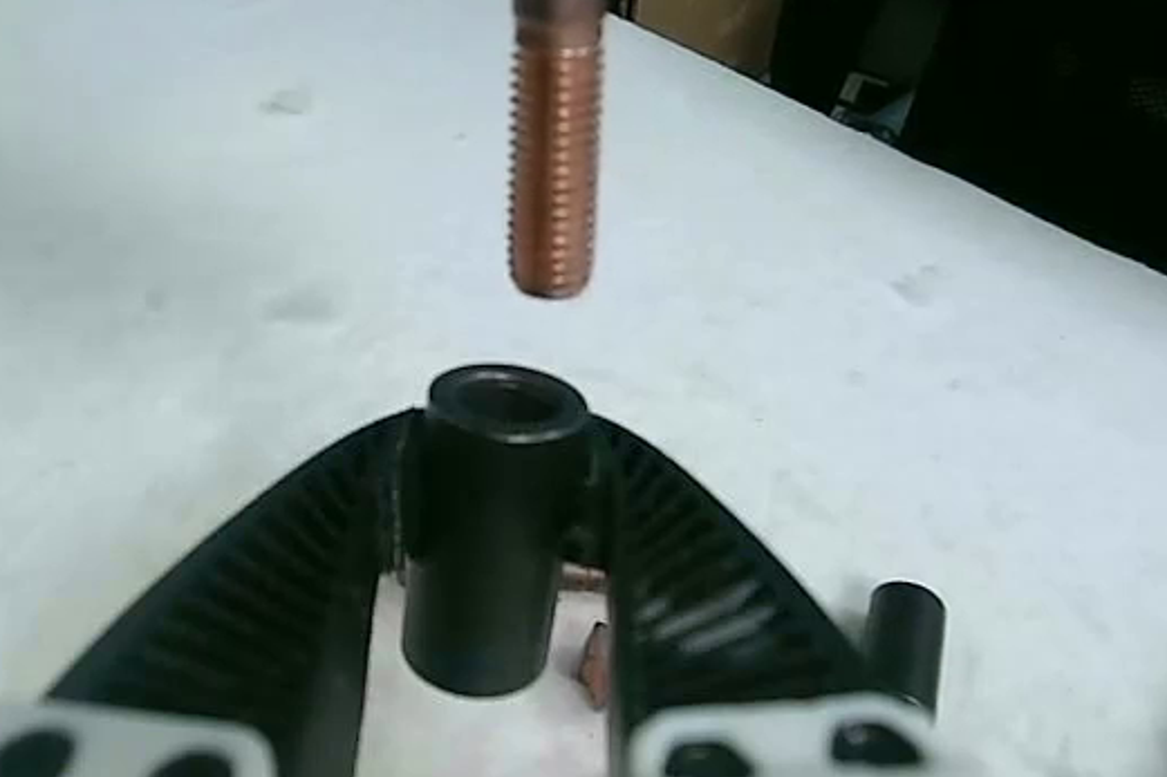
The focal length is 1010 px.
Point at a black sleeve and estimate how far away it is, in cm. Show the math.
Pixel: (493, 527)
Edges: (437, 687), (527, 370)
Size in the image = √((527 - 437)² + (687 - 370)²) = 330 px
Physical size ≈ 4.3 cm
Distance = focal length · physical size / size in the image = 1010 · 4.3 / 330 = 13.2 cm
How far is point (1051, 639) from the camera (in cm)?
24.7
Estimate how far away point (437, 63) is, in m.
0.425
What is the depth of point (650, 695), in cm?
8.5
